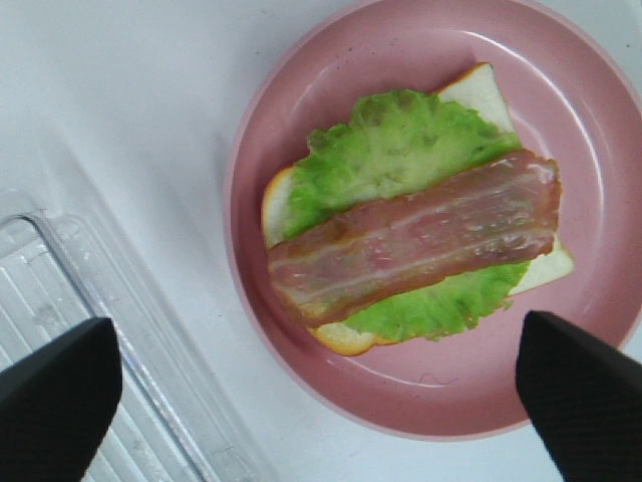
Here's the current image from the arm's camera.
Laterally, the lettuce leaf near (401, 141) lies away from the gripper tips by 1.5 inches right.
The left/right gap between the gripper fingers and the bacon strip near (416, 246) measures 1.7 inches right.
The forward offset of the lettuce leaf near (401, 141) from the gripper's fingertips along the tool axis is 4.7 inches.
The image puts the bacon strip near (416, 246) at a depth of 8.3 inches.
